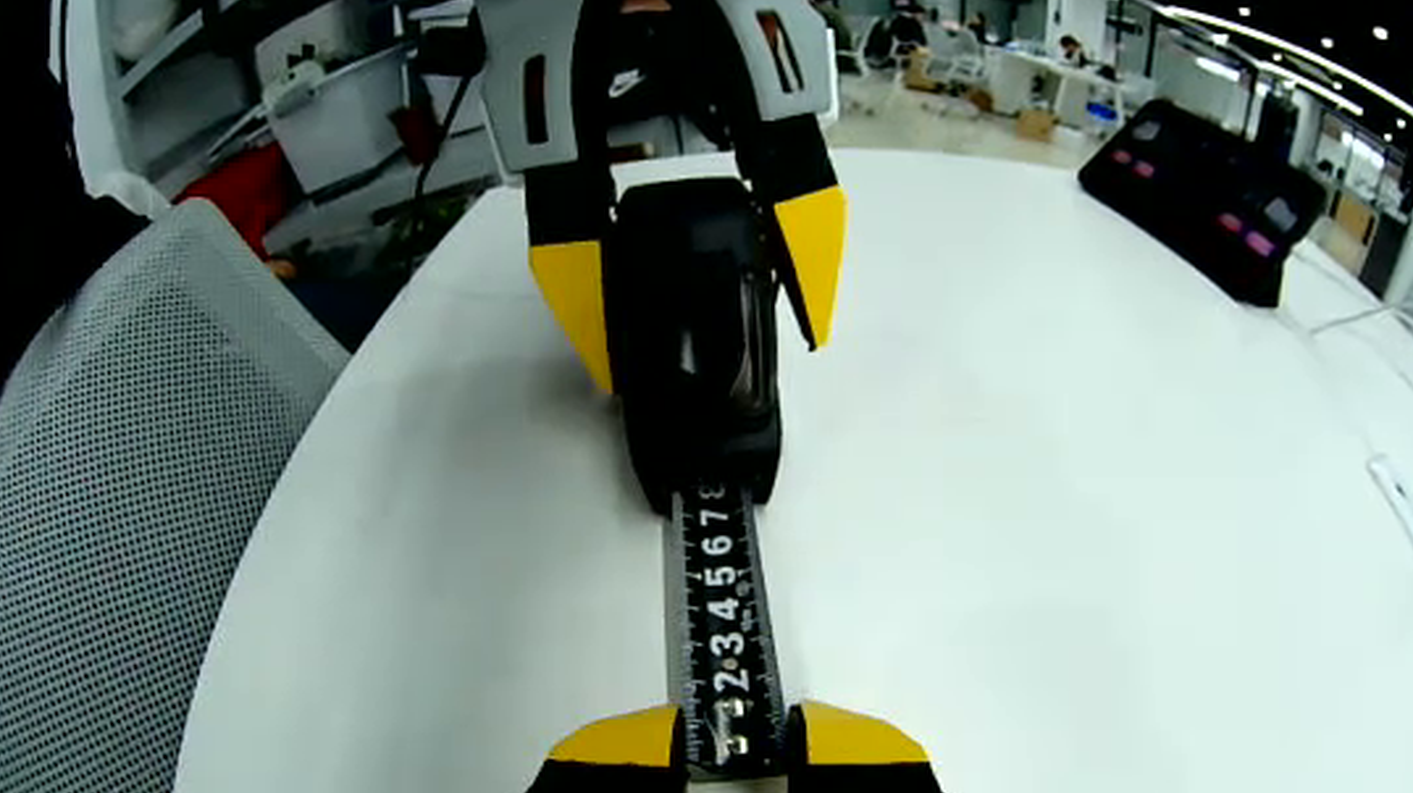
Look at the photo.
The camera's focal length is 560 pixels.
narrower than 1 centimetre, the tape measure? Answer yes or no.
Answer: no
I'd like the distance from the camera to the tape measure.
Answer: 11.8 centimetres
